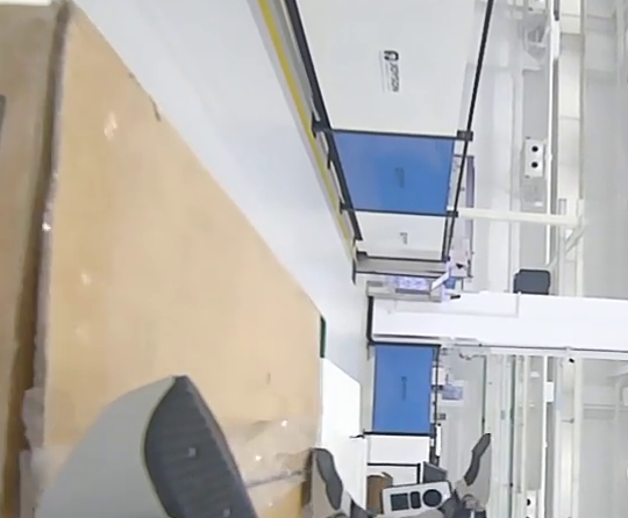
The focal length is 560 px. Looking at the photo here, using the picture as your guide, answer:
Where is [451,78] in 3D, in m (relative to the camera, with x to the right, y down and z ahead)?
(0.821, -1.085, 3.549)

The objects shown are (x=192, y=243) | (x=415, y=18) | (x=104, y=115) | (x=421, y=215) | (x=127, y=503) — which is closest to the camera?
(x=127, y=503)

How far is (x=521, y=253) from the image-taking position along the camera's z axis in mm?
6668

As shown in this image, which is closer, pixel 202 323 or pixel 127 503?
pixel 127 503

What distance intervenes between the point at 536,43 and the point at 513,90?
2.029 feet

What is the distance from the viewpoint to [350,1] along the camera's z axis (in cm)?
318.2

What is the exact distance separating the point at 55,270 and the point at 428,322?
5710 millimetres

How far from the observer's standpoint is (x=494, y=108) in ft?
22.460

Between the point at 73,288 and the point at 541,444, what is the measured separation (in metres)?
7.155

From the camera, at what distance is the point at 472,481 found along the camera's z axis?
1.182ft

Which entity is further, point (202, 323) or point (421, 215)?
point (421, 215)

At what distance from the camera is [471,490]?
0.360 m

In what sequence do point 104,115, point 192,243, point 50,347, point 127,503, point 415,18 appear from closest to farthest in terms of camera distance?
point 127,503, point 50,347, point 104,115, point 192,243, point 415,18

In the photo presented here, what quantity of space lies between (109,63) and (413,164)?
14.841 ft

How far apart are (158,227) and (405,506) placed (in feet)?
1.184

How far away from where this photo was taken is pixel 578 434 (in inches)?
239.06

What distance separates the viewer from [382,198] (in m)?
5.154

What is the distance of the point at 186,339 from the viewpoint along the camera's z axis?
202 mm

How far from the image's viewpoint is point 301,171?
4.068m

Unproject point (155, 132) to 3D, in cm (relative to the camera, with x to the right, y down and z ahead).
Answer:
(-4.4, -3.5, 18.9)

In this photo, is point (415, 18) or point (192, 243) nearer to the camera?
point (192, 243)

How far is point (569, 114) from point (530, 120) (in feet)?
1.765

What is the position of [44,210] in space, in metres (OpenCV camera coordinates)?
(-0.056, -0.009, 0.140)
